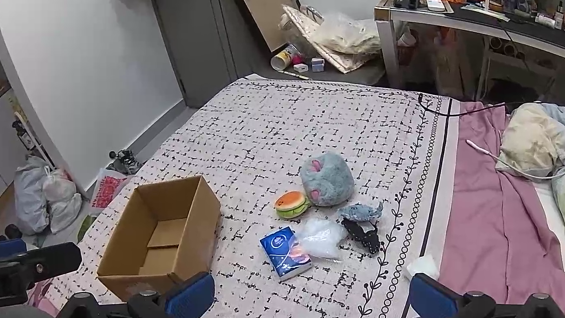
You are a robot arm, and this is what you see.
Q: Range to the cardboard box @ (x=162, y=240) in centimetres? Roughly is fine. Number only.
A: 52
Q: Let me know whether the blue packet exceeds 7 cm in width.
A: nope
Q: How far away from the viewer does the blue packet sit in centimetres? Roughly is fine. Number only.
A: 43
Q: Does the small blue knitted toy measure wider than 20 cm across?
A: nope
